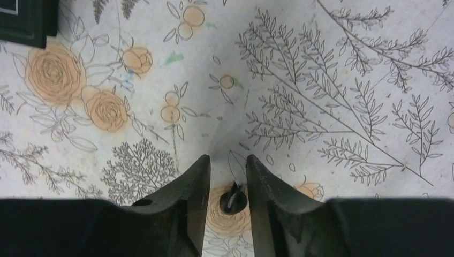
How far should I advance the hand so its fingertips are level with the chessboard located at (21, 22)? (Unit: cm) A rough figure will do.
Looks like 4 centimeters.
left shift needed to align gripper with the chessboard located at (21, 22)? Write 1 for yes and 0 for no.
1
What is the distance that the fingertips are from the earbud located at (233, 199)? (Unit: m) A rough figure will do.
It's 0.03 meters.
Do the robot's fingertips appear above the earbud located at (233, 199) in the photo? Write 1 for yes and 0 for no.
1.
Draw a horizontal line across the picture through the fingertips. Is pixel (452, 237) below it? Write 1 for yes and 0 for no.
1.
